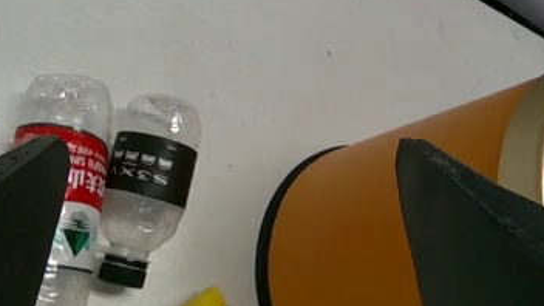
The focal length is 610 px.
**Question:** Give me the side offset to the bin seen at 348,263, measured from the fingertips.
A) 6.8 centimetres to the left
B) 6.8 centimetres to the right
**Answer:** B

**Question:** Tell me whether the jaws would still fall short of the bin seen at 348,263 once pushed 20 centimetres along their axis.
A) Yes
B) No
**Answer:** B

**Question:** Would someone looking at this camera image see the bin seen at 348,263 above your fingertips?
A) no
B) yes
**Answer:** A

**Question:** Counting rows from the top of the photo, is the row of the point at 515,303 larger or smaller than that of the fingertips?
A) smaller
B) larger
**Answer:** B

